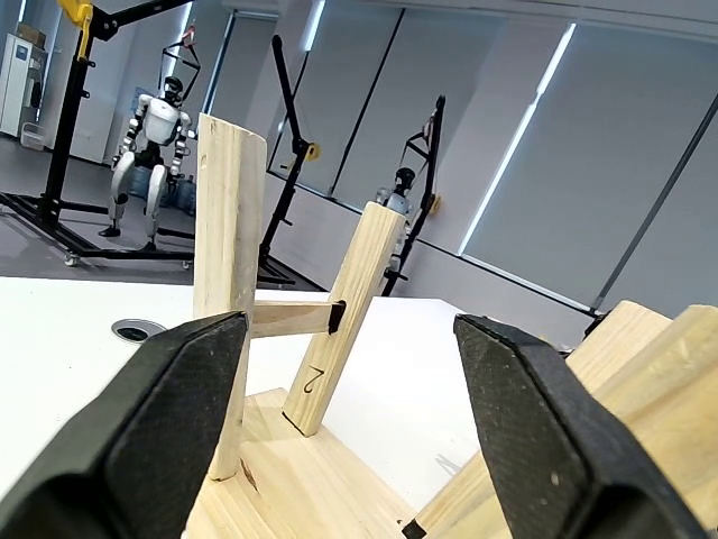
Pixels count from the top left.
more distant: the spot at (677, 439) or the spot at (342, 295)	the spot at (342, 295)
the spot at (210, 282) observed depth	16 cm
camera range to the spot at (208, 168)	16 cm
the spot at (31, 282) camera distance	39 cm
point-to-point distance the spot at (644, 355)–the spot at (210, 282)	18 cm
